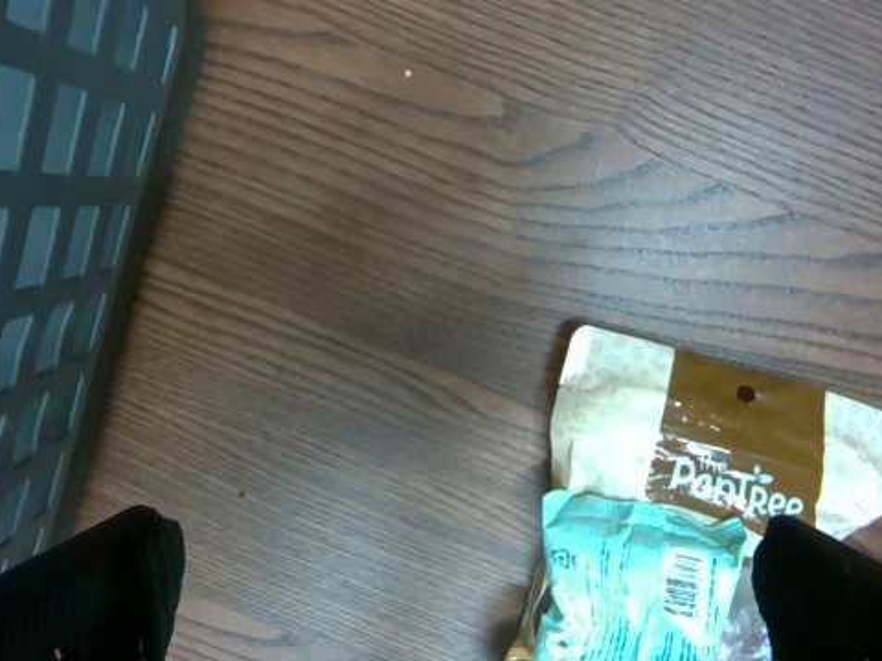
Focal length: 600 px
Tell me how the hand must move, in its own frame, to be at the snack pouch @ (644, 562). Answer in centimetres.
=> 7.4 cm to the right; 11.4 cm down; 10.1 cm forward
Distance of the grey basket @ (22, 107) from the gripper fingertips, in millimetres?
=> 154 mm
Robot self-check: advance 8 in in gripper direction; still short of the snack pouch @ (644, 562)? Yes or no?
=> No
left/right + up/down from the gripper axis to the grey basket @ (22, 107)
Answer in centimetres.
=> 11.1 cm to the left; 5.7 cm up
